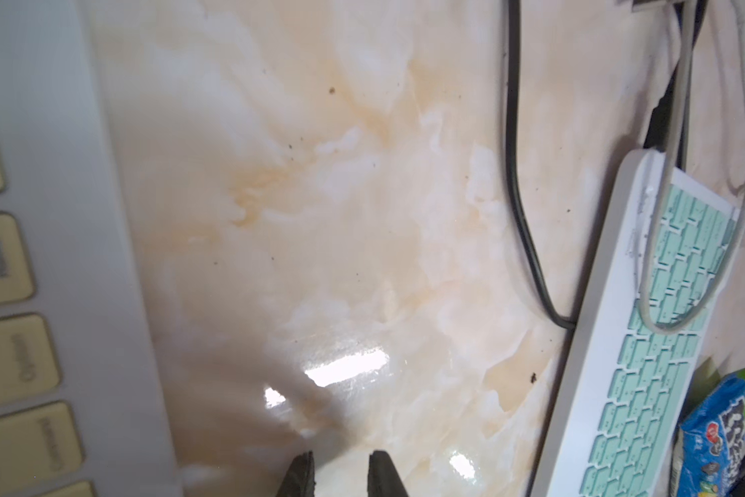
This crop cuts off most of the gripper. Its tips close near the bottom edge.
Prompt: What distance along the pointing axis separates the jaws from the mint keyboard @ (631, 384)? No need to be exact. Spell it out.
Response: Seventy-two millimetres.

Prompt: Is the mint keyboard @ (631, 384) to your left, gripper-wise? True or false?
Response: False.

